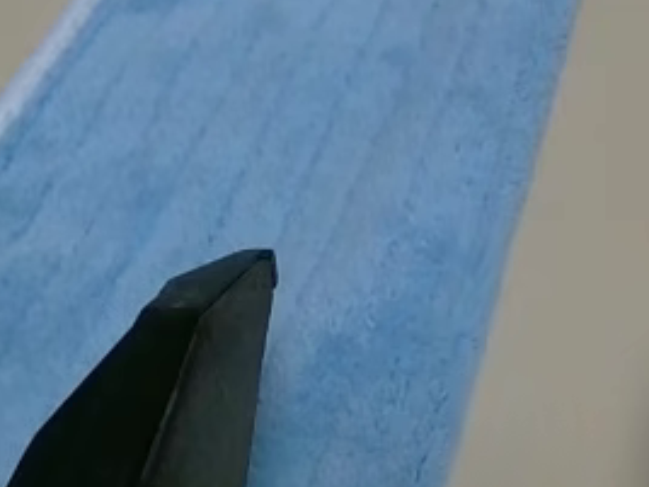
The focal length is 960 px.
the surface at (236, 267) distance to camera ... 11.9 cm
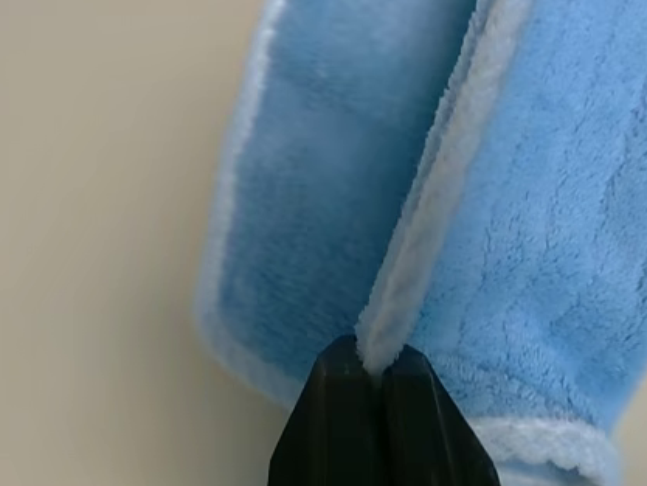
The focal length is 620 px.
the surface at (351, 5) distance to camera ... 15.1 cm
